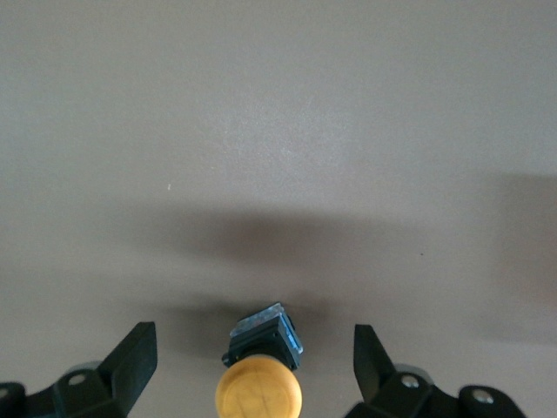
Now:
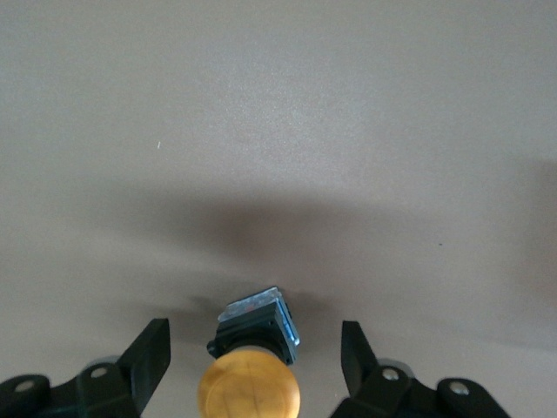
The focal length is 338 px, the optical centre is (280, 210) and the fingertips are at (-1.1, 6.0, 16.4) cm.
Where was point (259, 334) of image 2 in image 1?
[265, 344]
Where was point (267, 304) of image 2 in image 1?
[271, 318]
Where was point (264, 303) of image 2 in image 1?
[268, 318]
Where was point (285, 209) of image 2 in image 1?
[283, 229]
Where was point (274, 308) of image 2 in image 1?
[278, 322]
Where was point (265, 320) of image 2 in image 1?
[270, 332]
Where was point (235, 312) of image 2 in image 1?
[244, 327]
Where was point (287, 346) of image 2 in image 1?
[291, 354]
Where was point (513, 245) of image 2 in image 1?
[487, 249]
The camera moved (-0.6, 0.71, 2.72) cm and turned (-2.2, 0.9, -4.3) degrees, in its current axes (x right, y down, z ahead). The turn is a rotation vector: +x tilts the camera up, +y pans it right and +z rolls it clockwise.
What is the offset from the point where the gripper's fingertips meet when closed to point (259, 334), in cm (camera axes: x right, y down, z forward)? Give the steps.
Same point in image 1: (265, 344)
Lens distortion: small
With the camera's turn undone = (265, 344) rotated by (2.2, -0.9, 4.3) degrees = (251, 328)
Parallax in x = 251 - 259 = -8 px, too small to triangulate
Depth by eye ~ 15.3 cm
Right of the camera = (x - centre x) * depth / focal length = (259 - 280) * 15.3 / 338 = -1.0 cm
Down from the camera = (y - centre y) * depth / focal length = (334 - 210) * 15.3 / 338 = 5.6 cm
Offset = (right, down, depth) - fingertips = (-1.0, 5.6, 15.3) - (-1.1, 6.0, 16.4) = (0.1, -0.4, -1.1) cm
Between the fingers? yes
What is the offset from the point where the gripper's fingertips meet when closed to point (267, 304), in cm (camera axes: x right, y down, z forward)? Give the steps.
Same point in image 1: (271, 318)
Lens distortion: small
With the camera's turn undone = (271, 318) rotated by (2.2, -0.9, 4.3) degrees = (258, 303)
Parallax in x = 258 - 267 = -9 px, too small to triangulate
Depth by eye ~ 17.6 cm
Right of the camera = (x - centre x) * depth / focal length = (267 - 280) * 17.6 / 338 = -0.7 cm
Down from the camera = (y - centre y) * depth / focal length = (304 - 210) * 17.6 / 338 = 4.9 cm
Offset = (right, down, depth) - fingertips = (-0.7, 4.9, 17.6) - (-1.1, 6.0, 16.4) = (0.4, -1.1, 1.2) cm
Between the fingers? maybe
